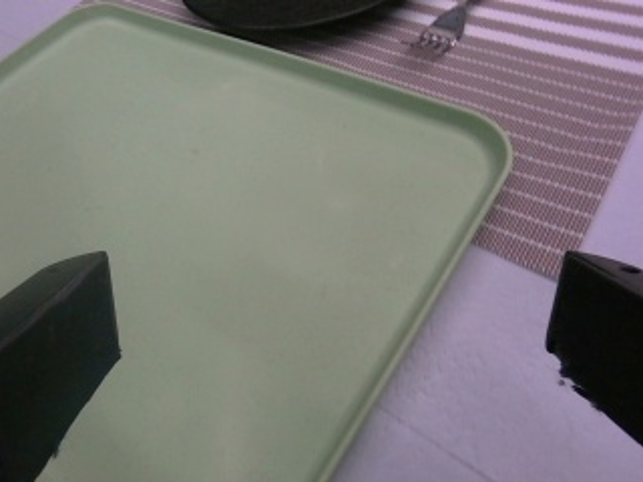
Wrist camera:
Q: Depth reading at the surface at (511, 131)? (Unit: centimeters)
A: Roughly 24.9 cm from the viewpoint.
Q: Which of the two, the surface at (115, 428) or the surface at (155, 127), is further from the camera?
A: The surface at (155, 127) is further.
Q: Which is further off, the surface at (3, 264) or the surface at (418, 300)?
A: I'd go with the surface at (3, 264).
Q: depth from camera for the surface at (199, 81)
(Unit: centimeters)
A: The depth is 30.2 cm.
